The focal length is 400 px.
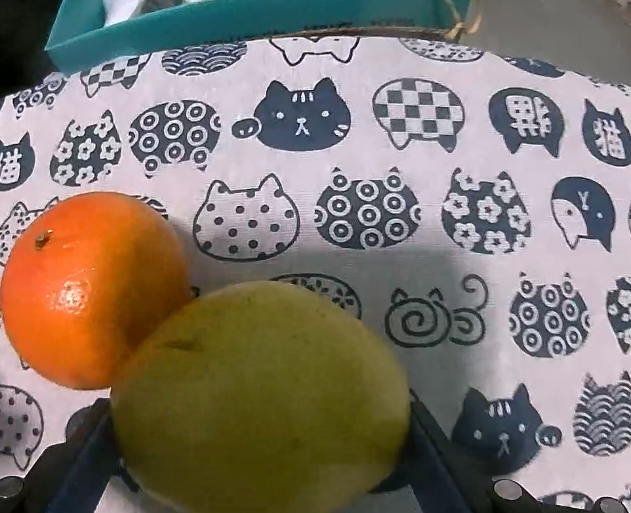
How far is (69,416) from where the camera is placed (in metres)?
0.127

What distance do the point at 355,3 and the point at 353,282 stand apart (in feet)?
0.759

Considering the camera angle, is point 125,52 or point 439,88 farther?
point 125,52

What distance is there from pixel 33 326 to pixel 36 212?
0.092 metres

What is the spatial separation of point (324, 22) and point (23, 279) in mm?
277

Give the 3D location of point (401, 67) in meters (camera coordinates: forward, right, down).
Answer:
(0.166, 0.040, -0.085)

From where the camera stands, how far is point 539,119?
0.161 m

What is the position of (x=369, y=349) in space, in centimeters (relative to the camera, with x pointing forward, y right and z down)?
(9.4, 1.3, 2.2)

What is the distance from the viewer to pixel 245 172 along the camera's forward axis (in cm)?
16.3

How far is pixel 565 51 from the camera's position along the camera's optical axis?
687mm

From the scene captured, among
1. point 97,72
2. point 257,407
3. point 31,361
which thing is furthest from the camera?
point 97,72

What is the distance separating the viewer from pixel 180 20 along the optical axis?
251 mm

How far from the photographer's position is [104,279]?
0.096m

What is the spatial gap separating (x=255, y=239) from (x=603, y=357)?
0.155 m

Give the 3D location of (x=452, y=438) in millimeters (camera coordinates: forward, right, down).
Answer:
(129, 51, 63)

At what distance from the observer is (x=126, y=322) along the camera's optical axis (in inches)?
3.89

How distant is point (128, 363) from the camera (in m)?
0.091

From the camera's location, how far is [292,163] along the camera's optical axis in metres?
0.163

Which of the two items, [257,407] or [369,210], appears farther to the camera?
[369,210]

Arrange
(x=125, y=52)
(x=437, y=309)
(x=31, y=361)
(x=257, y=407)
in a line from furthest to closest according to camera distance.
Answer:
(x=125, y=52), (x=437, y=309), (x=31, y=361), (x=257, y=407)

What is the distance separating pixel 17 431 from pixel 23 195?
112 mm

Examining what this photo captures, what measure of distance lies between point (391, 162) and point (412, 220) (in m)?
0.026

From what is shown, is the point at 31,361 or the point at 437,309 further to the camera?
the point at 437,309
